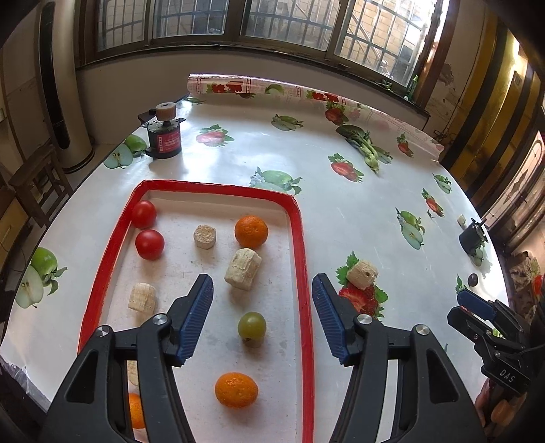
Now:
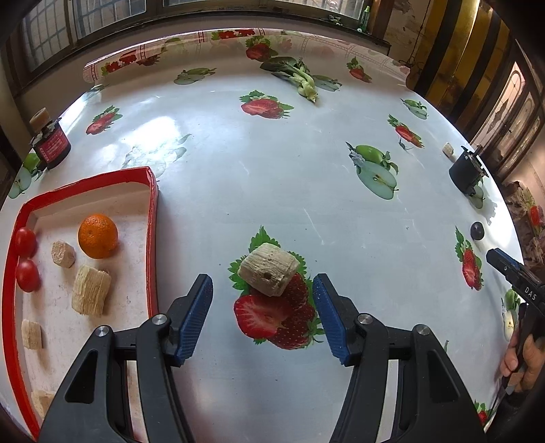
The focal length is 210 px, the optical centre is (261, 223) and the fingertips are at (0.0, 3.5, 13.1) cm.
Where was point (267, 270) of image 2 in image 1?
[367, 271]
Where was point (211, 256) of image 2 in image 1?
[328, 263]
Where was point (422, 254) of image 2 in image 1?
[434, 287]
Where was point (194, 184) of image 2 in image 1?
[311, 215]
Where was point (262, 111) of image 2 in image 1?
[345, 173]
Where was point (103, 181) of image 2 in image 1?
[247, 193]
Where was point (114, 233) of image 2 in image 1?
[267, 233]
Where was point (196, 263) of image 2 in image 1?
[317, 266]
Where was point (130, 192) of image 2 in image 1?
[265, 208]
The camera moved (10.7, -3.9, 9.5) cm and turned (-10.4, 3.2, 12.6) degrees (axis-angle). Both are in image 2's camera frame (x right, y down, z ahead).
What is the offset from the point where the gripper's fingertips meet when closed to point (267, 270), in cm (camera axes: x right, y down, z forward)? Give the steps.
Match in image 1: (367, 271)
Lens distortion: too large to triangulate
Depth by eye ≈ 12.2 cm
Right of the camera = (x - centre x) · depth / focal length = (267 - 261) · 12.2 / 210 = 0.3 cm
Down from the camera = (y - centre y) · depth / focal length = (270 - 223) · 12.2 / 210 = 2.7 cm
Offset = (right, down, depth) - fingertips = (0.3, 2.7, 12.2) - (0.0, 3.5, 13.1) = (0.3, -0.8, -0.9) cm
Is that point where the fingertips would close? yes
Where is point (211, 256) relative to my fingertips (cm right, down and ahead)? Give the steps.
Match in image 1: (328, 263)
Lens distortion: small
With the camera's turn undone = (328, 263) rotated by (10.4, -3.2, -12.6) degrees = (317, 211)
Shift in x = 317 - 211 = 106 px
Pixels from centre = 317 - 261 = 56 px
Depth = (focal length · move right - pixels from centre · move ahead) / shift = (210 · 10.7 - 56 · 9.5) / 106 = (2247 - 532) / 106 = 1715 / 106 = 16.2 cm
Right of the camera ≈ -4.0 cm
Down from the camera ≈ 2.6 cm
Offset = (right, down, depth) - fingertips = (-4.0, 2.6, 16.2) - (0.0, 3.5, 13.1) = (-4.0, -0.9, 3.1) cm
Is that point where the fingertips would close? no
